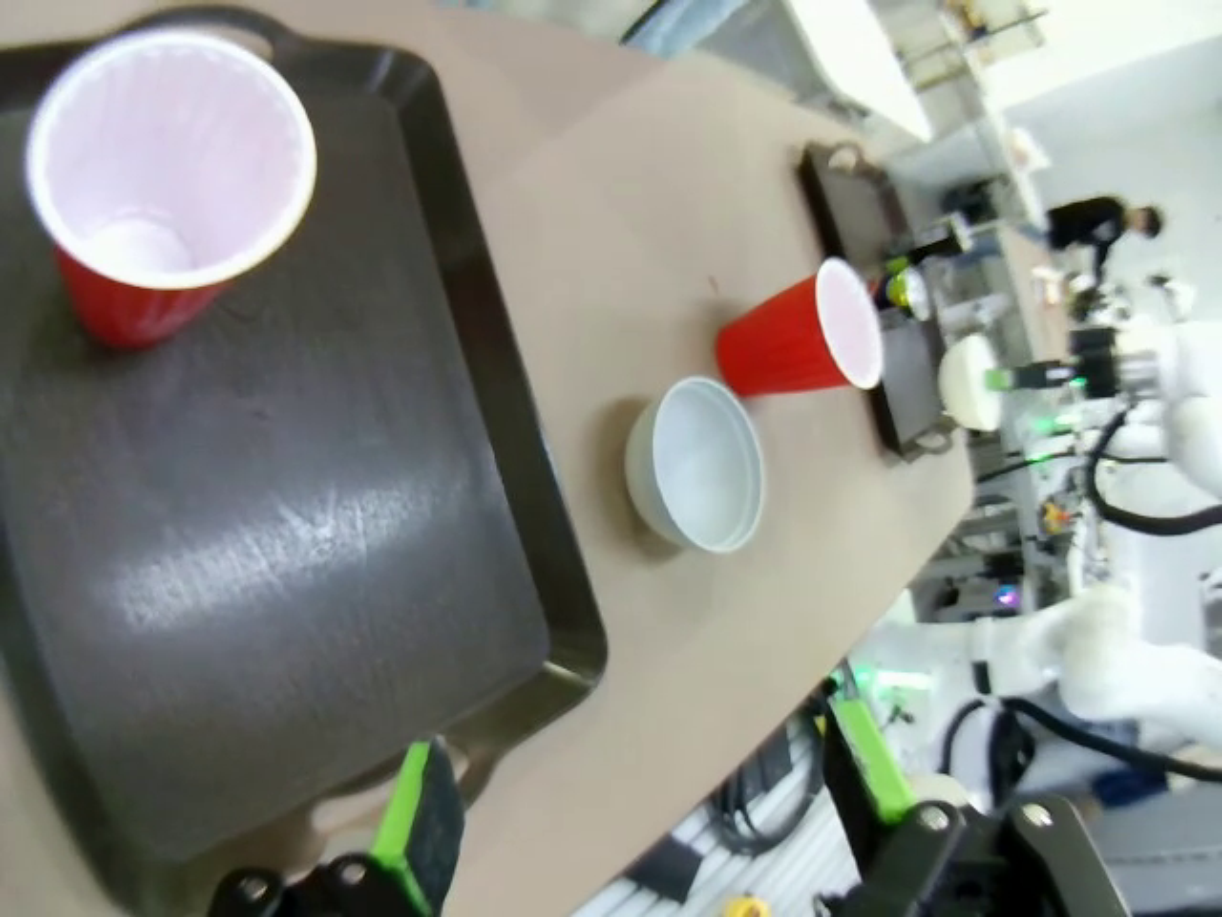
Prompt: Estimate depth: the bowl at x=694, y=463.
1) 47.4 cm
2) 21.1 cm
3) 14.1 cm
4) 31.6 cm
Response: 1

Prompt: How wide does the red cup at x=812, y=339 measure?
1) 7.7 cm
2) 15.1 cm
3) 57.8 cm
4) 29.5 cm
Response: 1

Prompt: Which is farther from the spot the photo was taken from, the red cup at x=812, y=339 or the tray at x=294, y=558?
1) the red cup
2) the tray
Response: 1

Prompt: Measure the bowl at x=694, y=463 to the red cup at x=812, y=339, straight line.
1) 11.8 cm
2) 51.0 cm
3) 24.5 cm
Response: 1

